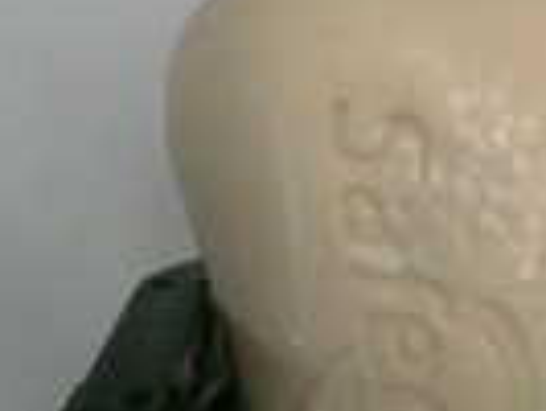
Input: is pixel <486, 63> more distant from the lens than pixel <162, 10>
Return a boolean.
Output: false
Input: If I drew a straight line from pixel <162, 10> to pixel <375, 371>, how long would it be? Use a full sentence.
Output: A string stretched from pixel <162, 10> to pixel <375, 371> would measure 4.2 inches.
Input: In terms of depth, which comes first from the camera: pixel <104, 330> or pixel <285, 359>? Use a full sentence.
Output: In the depth comparison of pixel <104, 330> and pixel <285, 359>, the closer one is pixel <285, 359>.
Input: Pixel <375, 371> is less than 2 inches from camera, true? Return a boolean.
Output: false
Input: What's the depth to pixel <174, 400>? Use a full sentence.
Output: The depth of pixel <174, 400> is 2.9 inches.
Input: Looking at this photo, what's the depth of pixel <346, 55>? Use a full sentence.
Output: Seen from the camera, pixel <346, 55> lies at a depth of 3.1 inches.
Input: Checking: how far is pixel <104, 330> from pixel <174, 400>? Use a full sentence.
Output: The direct distance between pixel <104, 330> and pixel <174, 400> works out to 3.5 inches.
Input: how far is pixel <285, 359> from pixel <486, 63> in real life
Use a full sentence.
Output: The distance from pixel <486, 63> to pixel <285, 359> is 1.3 inches.
